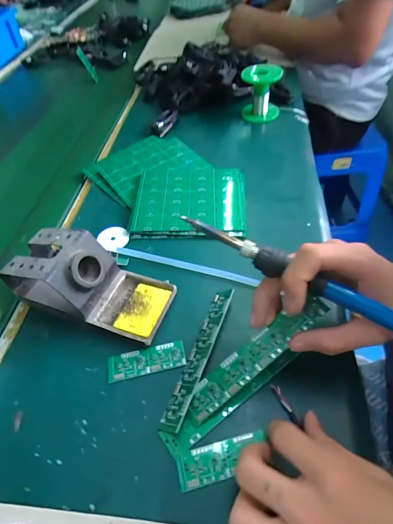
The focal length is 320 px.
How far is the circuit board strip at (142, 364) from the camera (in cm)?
30.5
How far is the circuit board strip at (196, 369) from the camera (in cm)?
30.1
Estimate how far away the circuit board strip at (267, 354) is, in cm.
26.6
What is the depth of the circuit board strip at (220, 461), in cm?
25.0
